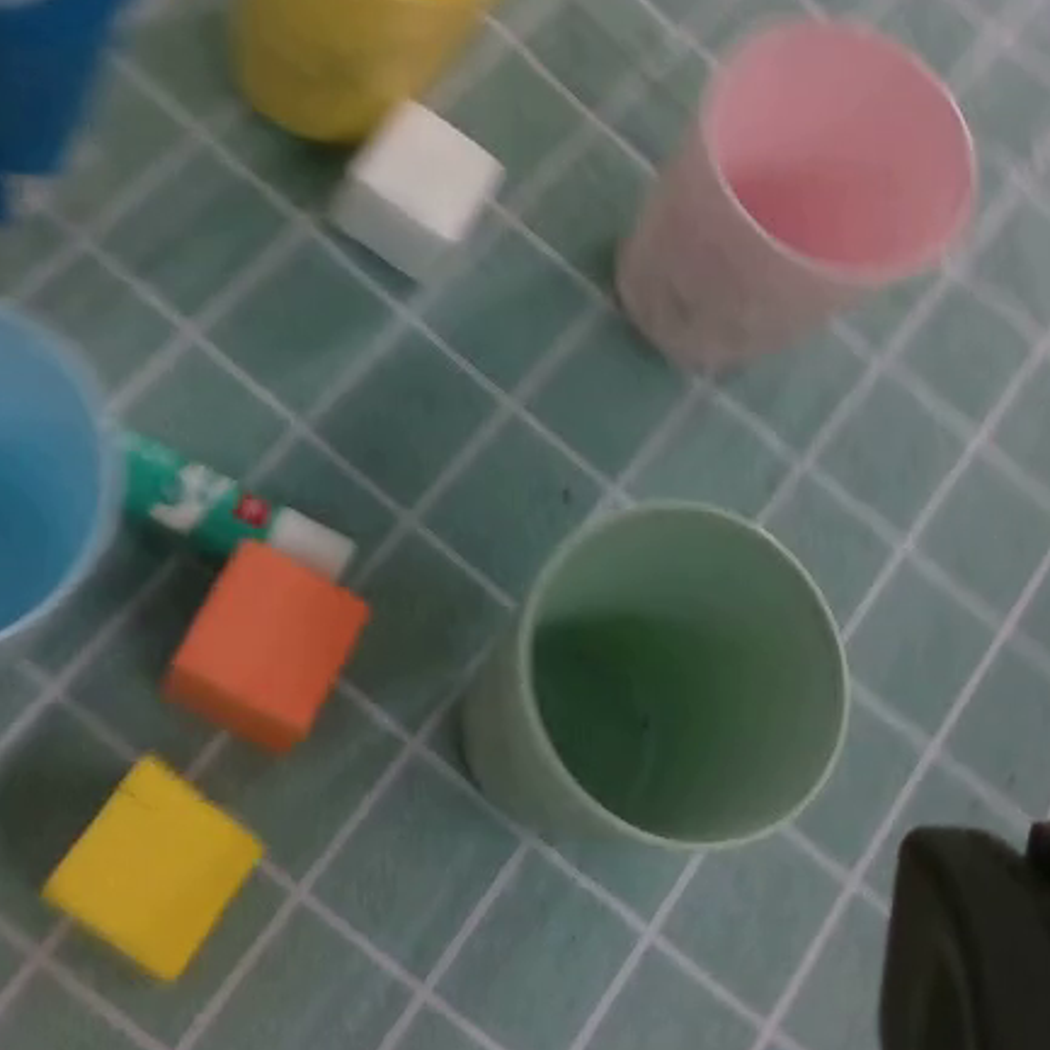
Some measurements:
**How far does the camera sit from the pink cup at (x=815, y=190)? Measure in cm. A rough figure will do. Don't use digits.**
Forty-three centimetres.

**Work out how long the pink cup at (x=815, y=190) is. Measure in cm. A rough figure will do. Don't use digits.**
Ten centimetres.

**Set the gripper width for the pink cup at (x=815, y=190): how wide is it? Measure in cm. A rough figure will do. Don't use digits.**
Seven centimetres.

